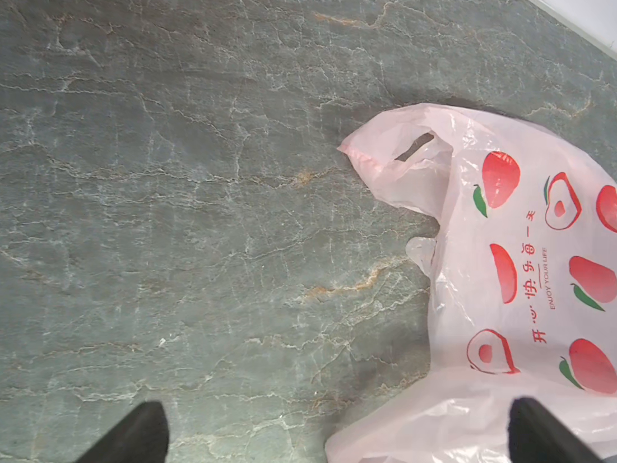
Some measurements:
Prompt: What depth does the camera see the spot at (295,429) at? Round it.
Response: 0.33 m

Prompt: what's the gap in depth from the spot at (17,231) to the spot at (567,115)
Round it.
Response: 0.27 m

Prompt: Is the spot at (156,347) more in the foreground than the spot at (597,250)? (Y/N)
Response: Y

Prompt: Can you tell how far the spot at (530,189) is from the camera? Round it.
Response: 0.42 m

Prompt: The spot at (156,347) to the spot at (597,250), how far? Round it.
Response: 0.48 m

Prompt: depth of the spot at (181,79)
Round it.
Response: 0.32 m

Prompt: Tell me the distance between the spot at (530,189) and the spot at (181,79). Round it.
Response: 0.38 m

Prompt: What distance separates the spot at (17,231) from the spot at (567,115)? Round it.
Response: 0.67 m

